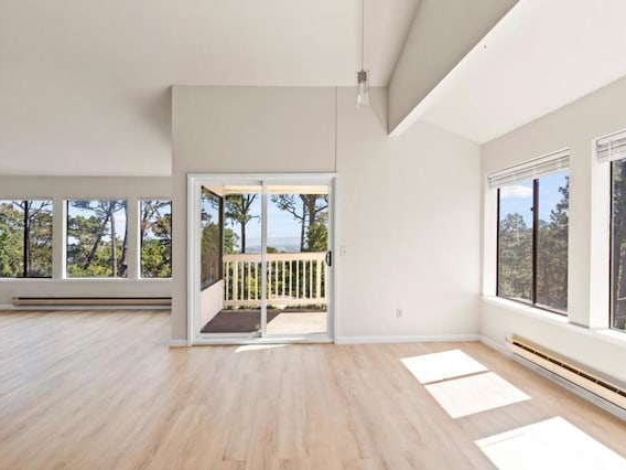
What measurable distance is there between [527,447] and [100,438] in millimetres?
2616

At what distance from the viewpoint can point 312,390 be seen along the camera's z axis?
3224 millimetres

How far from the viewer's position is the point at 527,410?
9.44ft

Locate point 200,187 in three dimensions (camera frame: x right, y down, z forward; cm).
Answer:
(-135, -57, 462)

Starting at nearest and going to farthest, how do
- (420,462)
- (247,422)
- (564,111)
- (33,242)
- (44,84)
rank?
(420,462)
(247,422)
(564,111)
(44,84)
(33,242)

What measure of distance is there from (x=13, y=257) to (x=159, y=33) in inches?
221

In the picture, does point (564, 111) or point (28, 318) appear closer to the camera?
point (564, 111)

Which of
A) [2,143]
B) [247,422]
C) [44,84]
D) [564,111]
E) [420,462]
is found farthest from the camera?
[2,143]

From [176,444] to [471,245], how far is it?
3821mm

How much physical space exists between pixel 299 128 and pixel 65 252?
17.0 feet

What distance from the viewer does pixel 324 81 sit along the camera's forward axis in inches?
177

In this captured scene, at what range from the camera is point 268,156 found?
15.0 ft

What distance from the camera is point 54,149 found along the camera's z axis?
5875mm

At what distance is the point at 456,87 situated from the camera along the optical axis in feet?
12.4

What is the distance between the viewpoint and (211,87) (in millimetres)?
4526

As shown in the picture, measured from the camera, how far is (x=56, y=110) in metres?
4.93

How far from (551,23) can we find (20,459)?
4.15 meters

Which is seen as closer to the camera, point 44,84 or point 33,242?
point 44,84

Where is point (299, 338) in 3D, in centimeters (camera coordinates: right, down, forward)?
(-17, 122, 462)

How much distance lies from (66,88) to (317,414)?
178 inches

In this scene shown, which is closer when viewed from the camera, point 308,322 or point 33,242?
point 308,322

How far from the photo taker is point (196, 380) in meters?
3.43

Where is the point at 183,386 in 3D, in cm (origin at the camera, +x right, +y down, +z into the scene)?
(-110, 128, 328)
